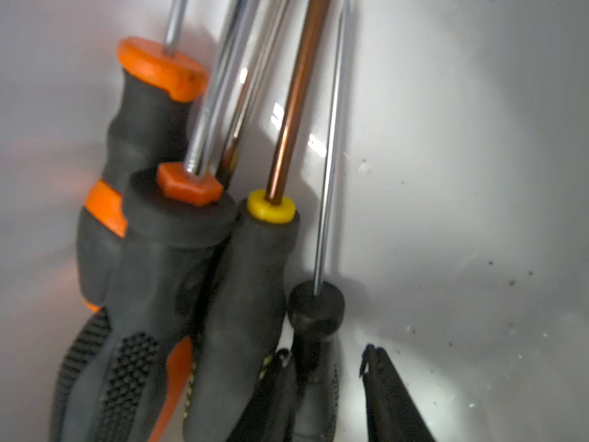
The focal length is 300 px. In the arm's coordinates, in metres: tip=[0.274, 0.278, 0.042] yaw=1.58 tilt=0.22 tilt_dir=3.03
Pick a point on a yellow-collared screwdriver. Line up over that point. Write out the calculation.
Yellow-collared screwdriver: pixel (251, 286)
Going straight down, the gripper lands at: (329, 368)
Offset right in the picture ≈ -0.023 m
Offset up in the picture ≈ 0.030 m
Picture right, in the arm's axes = (cos(yaw), sin(yaw)) = (cos(1.58), sin(1.58)) = (-0.009, 1.000)
Picture up, in the arm's axes = (-sin(yaw), cos(yaw)) = (-1.000, -0.009)
Move = offset right · picture right + offset up · picture up = -0.023 · (-0.009, 1.000) + 0.030 · (-1.000, -0.009) = (-0.030, -0.023) m
Target = tip + move = (0.274, 0.278) + (-0.030, -0.023) = (0.244, 0.255) m
Distance to move = √((-0.030)² + (-0.023)²) = 0.038 m
Lined up to begin with (within 0.02 m)? 0.038 ≥ 0.02, so no
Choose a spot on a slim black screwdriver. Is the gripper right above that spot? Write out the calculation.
Slim black screwdriver: pixel (314, 309)
Going straight down, the gripper lands at: (329, 368)
Offset right in the picture ≈ -0.005 m
Offset up in the picture ≈ 0.019 m
Picture right, in the arm's axes = (cos(yaw), sin(yaw)) = (cos(1.58), sin(1.58)) = (-0.009, 1.000)
Picture up, in the arm's axes = (-sin(yaw), cos(yaw)) = (-1.000, -0.009)
Move = offset right · picture right + offset up · picture up = -0.005 · (-0.009, 1.000) + 0.019 · (-1.000, -0.009) = (-0.019, -0.005) m
Target = tip + move = (0.274, 0.278) + (-0.019, -0.005) = (0.255, 0.273) m
Distance to move = √((-0.019)² + (-0.005)²) = 0.01965 m
Lined up (within 0.02 m)? 0.01965 < 0.02, so yes
